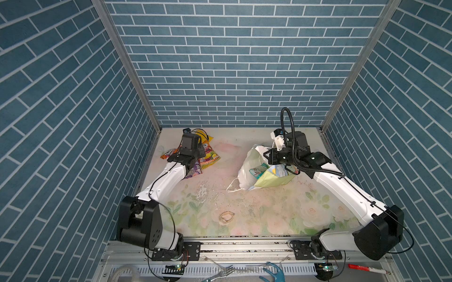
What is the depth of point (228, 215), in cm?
85.1
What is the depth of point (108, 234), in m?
0.780
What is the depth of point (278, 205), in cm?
88.6
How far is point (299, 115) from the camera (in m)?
1.203
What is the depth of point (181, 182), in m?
0.959
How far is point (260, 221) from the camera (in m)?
0.841
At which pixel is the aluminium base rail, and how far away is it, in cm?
(224, 249), 76.9 cm
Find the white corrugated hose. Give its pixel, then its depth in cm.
(132, 269), 70.4 cm
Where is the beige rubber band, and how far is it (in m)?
(223, 221), 0.820 m
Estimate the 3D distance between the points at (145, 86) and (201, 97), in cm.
33.3
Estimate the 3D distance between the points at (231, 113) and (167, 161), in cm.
66.6
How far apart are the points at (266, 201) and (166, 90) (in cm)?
87.1
